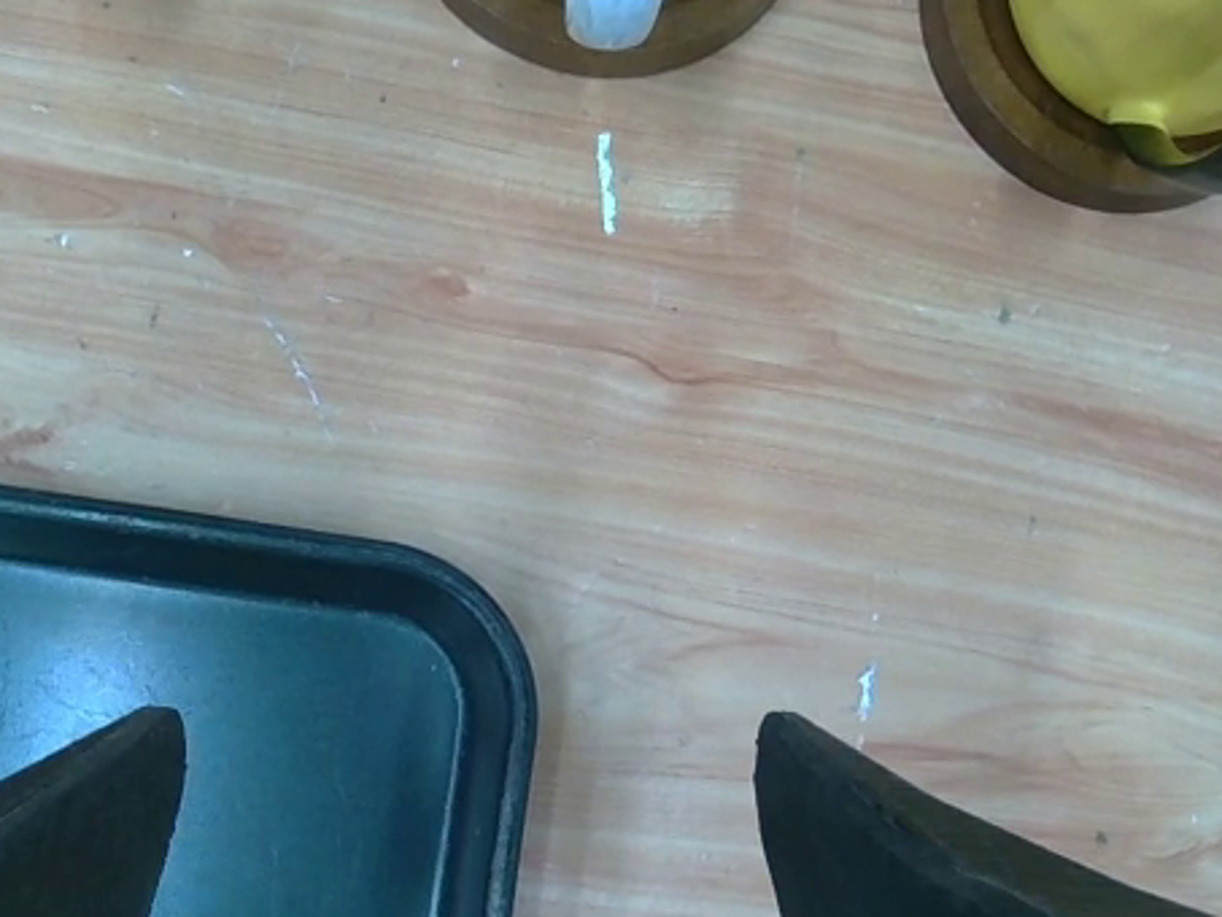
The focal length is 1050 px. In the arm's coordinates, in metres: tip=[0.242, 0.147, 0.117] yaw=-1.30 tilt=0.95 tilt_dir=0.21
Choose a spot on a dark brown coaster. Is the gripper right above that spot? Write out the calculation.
Dark brown coaster: pixel (1007, 125)
Spot straight below the gripper: (450, 717)
Error right in the image ≈ 0.137 m
Error up in the image ≈ 0.148 m
Image right, in the arm's axes = (cos(yaw), sin(yaw)) = (cos(-1.30), sin(-1.30)) = (0.267, -0.964)
Image up, in the arm's axes = (-sin(yaw), cos(yaw)) = (0.964, 0.267)
Move = error right * image right + error up * image up = 0.137 * (0.267, -0.964) + 0.148 * (0.964, 0.267) = (0.179, -0.093) m
Goal = tip + move = (0.242, 0.147) + (0.179, -0.093) = (0.421, 0.054) m
Length of the move = sqrt(0.179^2 + (-0.093)^2) = 0.202 m
Lined up (within 0.02 m)? 0.202 >= 0.02, so no
